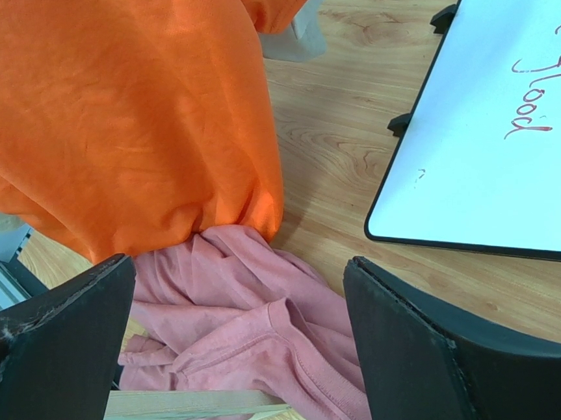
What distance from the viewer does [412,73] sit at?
0.53 m

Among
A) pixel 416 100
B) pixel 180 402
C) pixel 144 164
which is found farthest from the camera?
pixel 416 100

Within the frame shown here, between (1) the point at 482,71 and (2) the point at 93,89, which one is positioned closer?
(2) the point at 93,89

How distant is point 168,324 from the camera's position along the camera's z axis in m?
0.46

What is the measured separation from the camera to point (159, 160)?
0.39 m

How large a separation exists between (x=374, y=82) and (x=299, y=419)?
1.346ft

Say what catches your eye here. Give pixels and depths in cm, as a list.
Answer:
- orange shirt [70, 108]: 31.7 cm

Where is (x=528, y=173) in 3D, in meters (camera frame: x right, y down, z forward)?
(0.177, -0.026, 0.320)

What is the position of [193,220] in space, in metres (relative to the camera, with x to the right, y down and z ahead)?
(-0.102, 0.012, 0.482)

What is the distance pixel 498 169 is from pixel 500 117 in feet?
0.18

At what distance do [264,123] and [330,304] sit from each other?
0.578ft

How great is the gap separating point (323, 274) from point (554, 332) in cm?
21.2

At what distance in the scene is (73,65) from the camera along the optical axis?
0.954 ft

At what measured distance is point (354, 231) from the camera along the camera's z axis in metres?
0.48

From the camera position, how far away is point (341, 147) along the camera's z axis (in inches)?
21.00

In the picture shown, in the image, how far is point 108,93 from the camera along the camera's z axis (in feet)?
1.05

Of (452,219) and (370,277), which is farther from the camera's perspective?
(452,219)

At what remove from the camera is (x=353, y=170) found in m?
0.51
